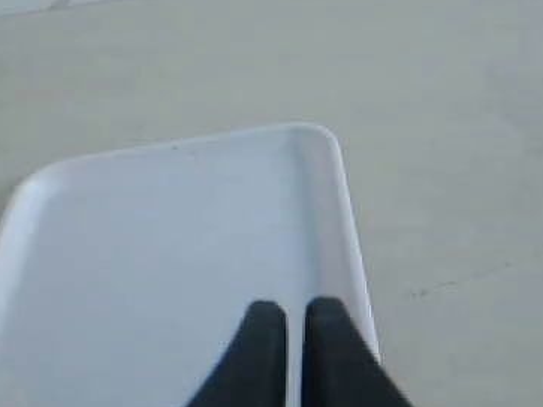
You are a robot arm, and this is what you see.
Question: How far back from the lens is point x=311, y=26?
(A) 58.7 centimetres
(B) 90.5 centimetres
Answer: (A) 58.7 centimetres

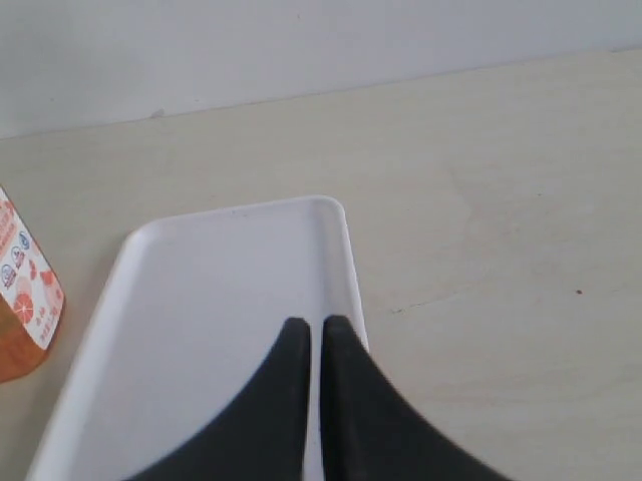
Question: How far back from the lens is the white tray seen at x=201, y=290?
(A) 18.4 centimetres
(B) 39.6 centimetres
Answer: (B) 39.6 centimetres

